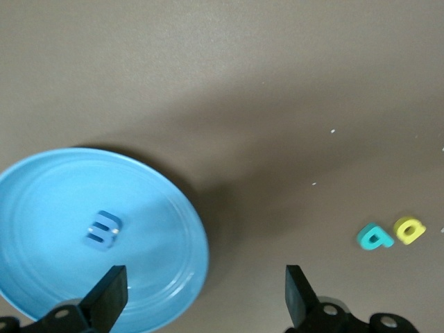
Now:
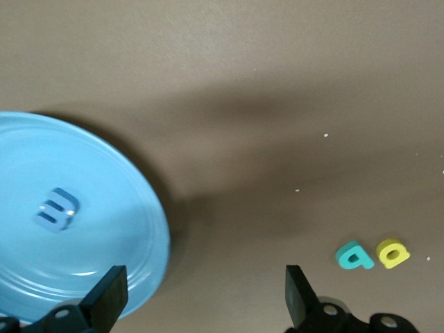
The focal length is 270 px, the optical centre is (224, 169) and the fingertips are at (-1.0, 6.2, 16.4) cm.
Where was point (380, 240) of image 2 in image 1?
[396, 219]
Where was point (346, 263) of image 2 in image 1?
[367, 244]
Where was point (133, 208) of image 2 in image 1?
[169, 218]
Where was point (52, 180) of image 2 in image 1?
[96, 204]
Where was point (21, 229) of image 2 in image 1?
[72, 252]
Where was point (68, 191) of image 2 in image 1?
[110, 212]
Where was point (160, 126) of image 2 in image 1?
[183, 141]
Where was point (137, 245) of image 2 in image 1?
[177, 250]
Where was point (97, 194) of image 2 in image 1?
[136, 211]
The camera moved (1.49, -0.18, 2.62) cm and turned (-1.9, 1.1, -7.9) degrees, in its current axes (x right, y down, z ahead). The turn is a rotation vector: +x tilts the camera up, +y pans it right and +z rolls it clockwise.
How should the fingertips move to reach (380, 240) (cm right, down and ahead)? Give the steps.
In image 1: (396, 219)
Lens distortion: small
Corrected for the turn = (396, 219) rotated by (1.9, -1.1, 7.9) degrees = (380, 232)
Disparity in y = 232 − 240 = -8 px, too small to triangulate
Depth by eye ≈ 24.3 cm
Right of the camera ≈ 14.3 cm
Down from the camera ≈ 6.5 cm
Offset = (right, down, depth) − fingertips = (14.3, 6.5, 24.3) − (-1.0, 6.2, 16.4) = (15.3, 0.3, 7.9) cm
Between the fingers? no
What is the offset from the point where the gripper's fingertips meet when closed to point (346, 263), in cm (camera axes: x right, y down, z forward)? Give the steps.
In image 1: (367, 244)
Lens distortion: small
Corrected for the turn = (367, 244) rotated by (1.9, -1.1, 7.9) degrees = (348, 252)
Disparity in y = 252 − 263 = -11 px
Pixels from centre = 252 − 169 = 83 px
Depth = (focal length × move down − pixels from centre × move ahead) / disparity = (270 × (-0.18) − 83 × 2.62) / (-11) = (-48.6 − 217.46) / (-11) = -266.06 / (-11) = 24.2 cm
Right of the camera ≈ 11.1 cm
Down from the camera ≈ 8.6 cm
Offset = (right, down, depth) − fingertips = (11.1, 8.6, 24.2) − (-1.0, 6.2, 16.4) = (12.1, 2.4, 7.8) cm
Between the fingers? no
